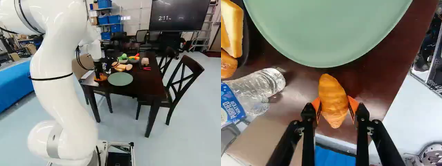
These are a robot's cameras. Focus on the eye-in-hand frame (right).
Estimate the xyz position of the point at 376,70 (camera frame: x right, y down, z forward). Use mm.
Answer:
(74, -28, 147)

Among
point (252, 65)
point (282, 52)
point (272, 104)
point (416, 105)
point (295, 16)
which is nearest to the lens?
point (295, 16)

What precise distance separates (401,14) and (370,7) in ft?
0.126

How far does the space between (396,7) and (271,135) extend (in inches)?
28.65

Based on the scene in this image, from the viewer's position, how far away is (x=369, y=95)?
0.173 meters

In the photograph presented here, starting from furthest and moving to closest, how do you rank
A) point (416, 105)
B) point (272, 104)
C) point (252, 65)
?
point (416, 105)
point (272, 104)
point (252, 65)

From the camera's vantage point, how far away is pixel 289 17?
13.1 centimetres

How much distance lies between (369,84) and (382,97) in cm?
3.9

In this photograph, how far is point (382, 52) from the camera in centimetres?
13.2

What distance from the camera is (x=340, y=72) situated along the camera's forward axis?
16.5 centimetres

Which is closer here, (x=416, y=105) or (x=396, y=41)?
(x=396, y=41)

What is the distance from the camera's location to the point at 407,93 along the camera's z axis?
85.4cm

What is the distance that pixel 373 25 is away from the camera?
11.0 cm

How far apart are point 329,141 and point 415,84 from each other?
1.692 meters

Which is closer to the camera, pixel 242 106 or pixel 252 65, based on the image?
pixel 242 106

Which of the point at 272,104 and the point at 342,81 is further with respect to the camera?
the point at 272,104

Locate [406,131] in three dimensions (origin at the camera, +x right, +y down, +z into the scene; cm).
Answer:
(97.8, 61.8, 109.3)

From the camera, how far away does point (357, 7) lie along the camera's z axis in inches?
4.23

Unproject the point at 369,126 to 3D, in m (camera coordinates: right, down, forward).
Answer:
(0.050, 0.057, 0.117)

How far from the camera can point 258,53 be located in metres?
0.195

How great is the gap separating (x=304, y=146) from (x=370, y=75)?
5.79 inches

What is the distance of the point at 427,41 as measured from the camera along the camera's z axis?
1.886 ft

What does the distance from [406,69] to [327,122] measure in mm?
226
